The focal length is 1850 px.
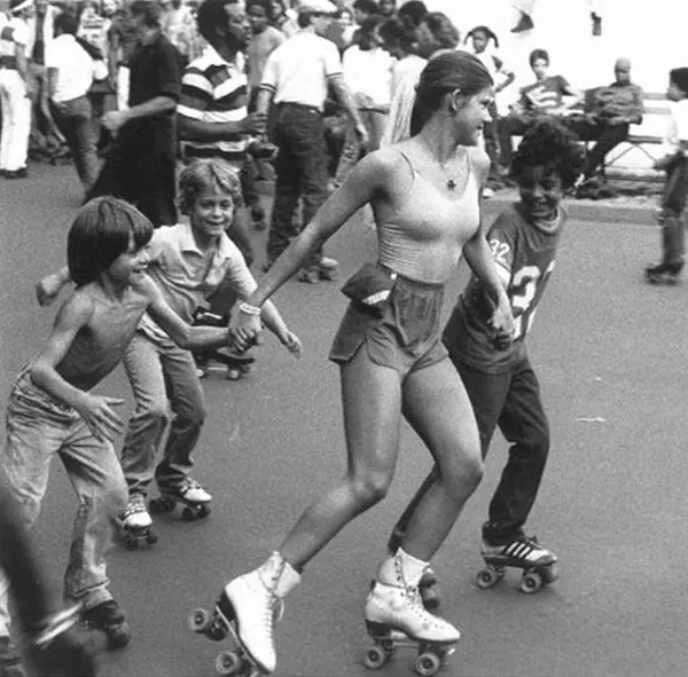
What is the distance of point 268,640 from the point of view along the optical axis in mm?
5531

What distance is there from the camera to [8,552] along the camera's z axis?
159 inches

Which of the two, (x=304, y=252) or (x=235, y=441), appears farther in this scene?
(x=235, y=441)

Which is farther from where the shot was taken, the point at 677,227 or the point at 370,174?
the point at 677,227

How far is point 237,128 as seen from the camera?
11.0 meters

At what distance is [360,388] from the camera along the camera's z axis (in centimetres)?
572

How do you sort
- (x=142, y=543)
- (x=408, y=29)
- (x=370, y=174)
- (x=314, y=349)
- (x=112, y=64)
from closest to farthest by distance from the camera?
(x=370, y=174) → (x=142, y=543) → (x=314, y=349) → (x=408, y=29) → (x=112, y=64)

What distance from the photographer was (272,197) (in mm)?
16031

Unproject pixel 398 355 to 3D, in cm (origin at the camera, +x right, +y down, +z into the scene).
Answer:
(17, 5, 577)

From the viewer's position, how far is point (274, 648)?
5.79 m

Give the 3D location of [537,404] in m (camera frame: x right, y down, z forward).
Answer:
(0.69, 0.24, 6.64)

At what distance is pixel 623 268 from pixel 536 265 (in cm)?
696

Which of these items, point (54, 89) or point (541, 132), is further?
point (54, 89)

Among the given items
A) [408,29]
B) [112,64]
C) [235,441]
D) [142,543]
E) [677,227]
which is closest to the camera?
[142,543]

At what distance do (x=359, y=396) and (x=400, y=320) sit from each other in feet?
0.91

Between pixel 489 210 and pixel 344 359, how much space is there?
32.6ft

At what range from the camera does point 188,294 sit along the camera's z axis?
7.29 m

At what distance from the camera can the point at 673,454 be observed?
8.46 metres

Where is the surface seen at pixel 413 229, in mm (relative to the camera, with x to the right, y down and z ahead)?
(216, -340, 5773)

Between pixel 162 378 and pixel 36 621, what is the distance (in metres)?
2.82

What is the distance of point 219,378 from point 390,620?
13.9 ft

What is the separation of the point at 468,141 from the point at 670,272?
712 cm

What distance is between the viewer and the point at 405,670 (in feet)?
19.2
